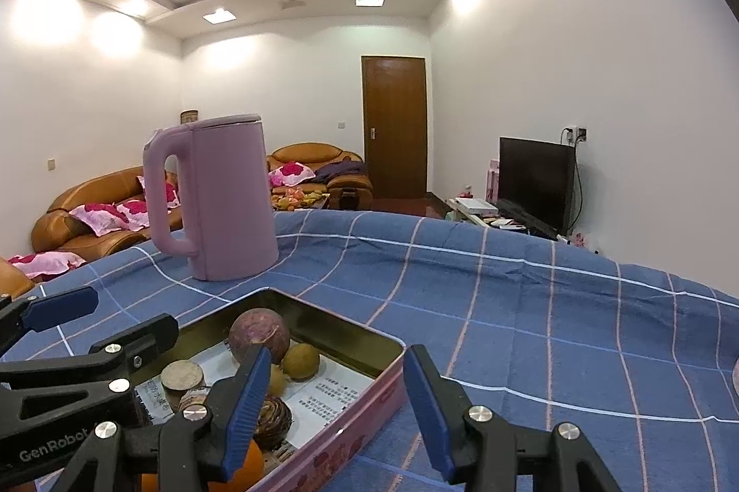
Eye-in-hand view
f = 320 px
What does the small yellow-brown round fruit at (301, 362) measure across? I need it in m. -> 0.027 m
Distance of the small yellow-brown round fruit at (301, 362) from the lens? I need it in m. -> 0.227 m
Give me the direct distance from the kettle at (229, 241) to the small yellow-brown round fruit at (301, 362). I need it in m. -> 0.227 m
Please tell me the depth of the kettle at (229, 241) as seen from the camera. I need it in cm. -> 39.5 cm
